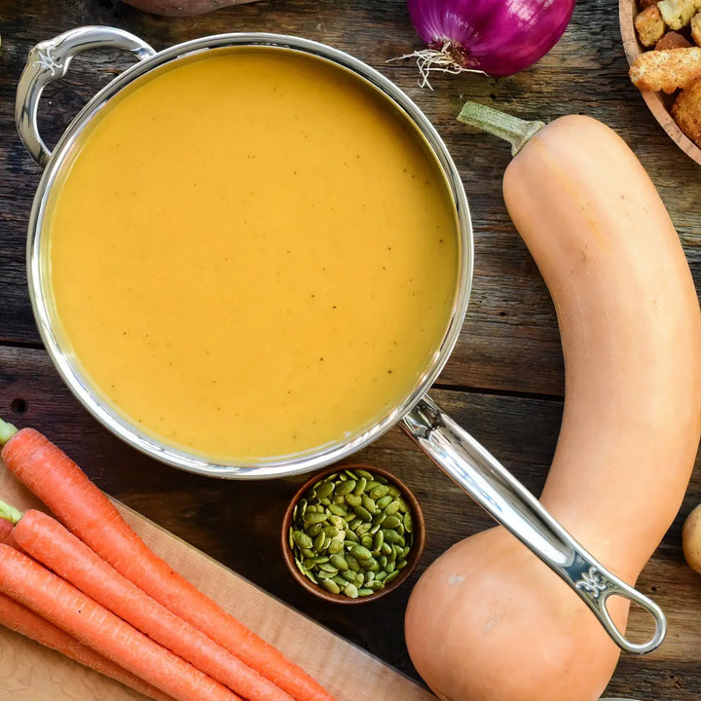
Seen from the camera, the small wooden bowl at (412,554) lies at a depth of 73.2 centimeters.
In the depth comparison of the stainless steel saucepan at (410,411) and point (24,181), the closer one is the stainless steel saucepan at (410,411).
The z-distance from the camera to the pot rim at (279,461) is 66.3 centimeters.
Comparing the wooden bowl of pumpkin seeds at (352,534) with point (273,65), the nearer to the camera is point (273,65).
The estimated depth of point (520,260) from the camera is 75.5 centimeters.
